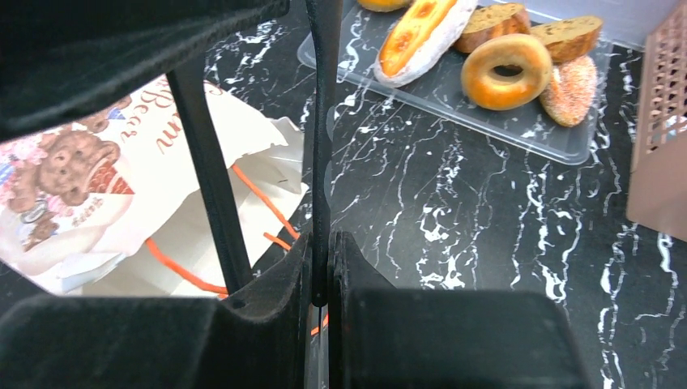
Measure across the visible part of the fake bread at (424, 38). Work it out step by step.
True size ≈ 6.8 cm
Edge pixels: (401, 19), (442, 53)
Size in pixels = √((442 − 401)² + (53 − 19)²) = 53 px
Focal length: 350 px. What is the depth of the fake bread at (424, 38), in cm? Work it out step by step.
Distance = focal length × true size ÷ size in pixels = 350 × 6.8 ÷ 53 = 44.9 cm
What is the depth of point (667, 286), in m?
0.358
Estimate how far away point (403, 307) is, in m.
0.034
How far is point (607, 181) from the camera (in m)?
0.408
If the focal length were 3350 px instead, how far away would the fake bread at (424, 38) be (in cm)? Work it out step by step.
Distance = focal length × true size ÷ size in pixels = 3350 × 6.8 ÷ 53 = 429.8 cm
